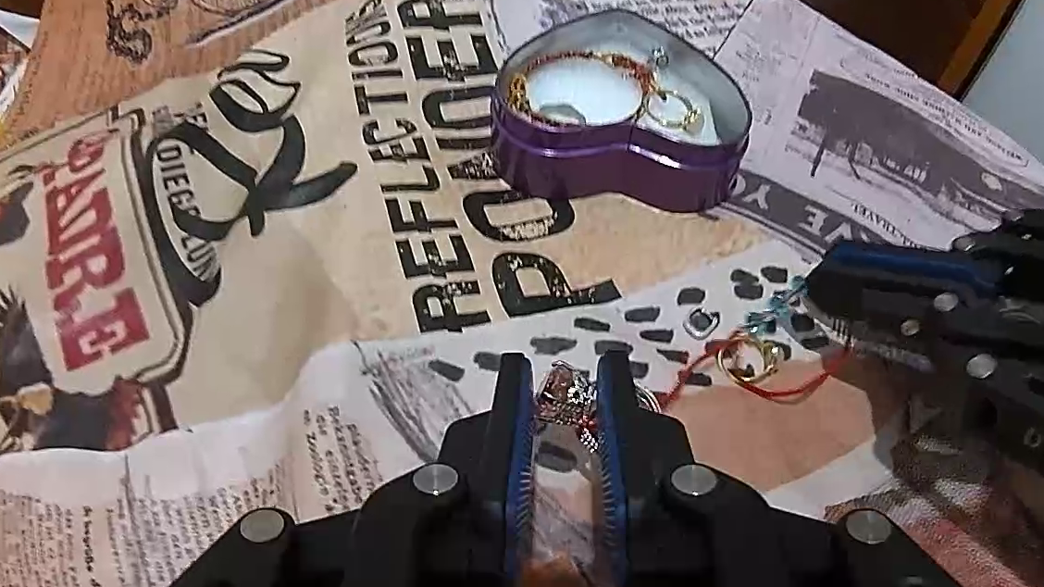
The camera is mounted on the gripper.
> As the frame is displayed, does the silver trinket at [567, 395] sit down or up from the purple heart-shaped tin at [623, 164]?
down
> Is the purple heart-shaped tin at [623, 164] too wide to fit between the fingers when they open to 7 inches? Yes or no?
no
